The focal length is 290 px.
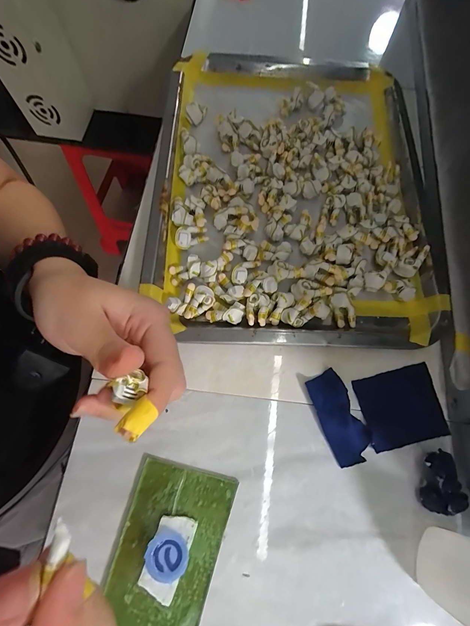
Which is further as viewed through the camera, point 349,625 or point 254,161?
point 254,161

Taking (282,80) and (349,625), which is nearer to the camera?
(349,625)

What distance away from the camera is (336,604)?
18.1cm

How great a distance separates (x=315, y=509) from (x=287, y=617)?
2.58 inches

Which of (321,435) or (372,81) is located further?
(372,81)

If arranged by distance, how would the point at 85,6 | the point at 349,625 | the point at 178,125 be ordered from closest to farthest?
the point at 349,625 < the point at 178,125 < the point at 85,6

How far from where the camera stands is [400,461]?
213 mm

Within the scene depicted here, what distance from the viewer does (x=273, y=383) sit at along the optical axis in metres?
0.24

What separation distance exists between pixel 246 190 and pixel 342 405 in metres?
0.22

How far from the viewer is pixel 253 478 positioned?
0.682 ft

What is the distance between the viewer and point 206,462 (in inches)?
8.48

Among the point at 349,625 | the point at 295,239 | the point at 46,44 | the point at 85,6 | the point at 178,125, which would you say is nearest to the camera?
the point at 349,625

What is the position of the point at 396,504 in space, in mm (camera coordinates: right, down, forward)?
(120, 143, 203)

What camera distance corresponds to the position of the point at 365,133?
1.020ft

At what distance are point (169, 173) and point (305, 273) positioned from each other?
0.556 ft

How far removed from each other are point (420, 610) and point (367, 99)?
18.91 inches

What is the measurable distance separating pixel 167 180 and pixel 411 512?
13.61 inches

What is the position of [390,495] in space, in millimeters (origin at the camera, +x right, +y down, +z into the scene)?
(116, 137, 205)

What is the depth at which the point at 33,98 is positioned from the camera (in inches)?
19.62

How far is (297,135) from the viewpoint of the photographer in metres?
0.31

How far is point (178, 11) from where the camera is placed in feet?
1.51

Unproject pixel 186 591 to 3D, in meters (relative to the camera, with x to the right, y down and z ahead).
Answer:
(-0.031, 0.180, 0.179)

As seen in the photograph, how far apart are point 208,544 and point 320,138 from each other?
372 millimetres
